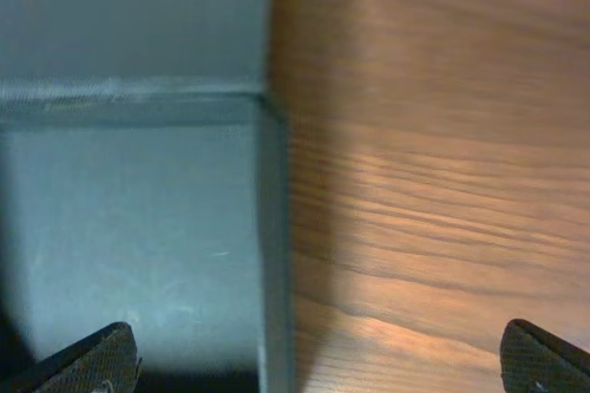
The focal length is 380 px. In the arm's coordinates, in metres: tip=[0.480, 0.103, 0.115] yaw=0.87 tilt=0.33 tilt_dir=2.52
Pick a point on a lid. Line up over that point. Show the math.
Lid: at (45, 48)
Where the gripper would land: (319, 248)
Offset right in the picture: about -0.098 m
Offset up in the picture: about 0.086 m
Picture right, in the arm's axes = (cos(yaw), sin(yaw)) = (cos(0.87), sin(0.87)) = (0.645, 0.764)
Picture up, in the arm's axes = (-sin(yaw), cos(yaw)) = (-0.764, 0.645)
Move = offset right * picture right + offset up * picture up = -0.098 * (0.645, 0.764) + 0.086 * (-0.764, 0.645) = (-0.129, -0.019) m
New position = tip + move = (0.480, 0.103) + (-0.129, -0.019) = (0.351, 0.084) m
Distance to move = sqrt((-0.129)^2 + (-0.019)^2) = 0.130 m
Lined up before the move (within 0.02 m)? 0.130 >= 0.02, so no
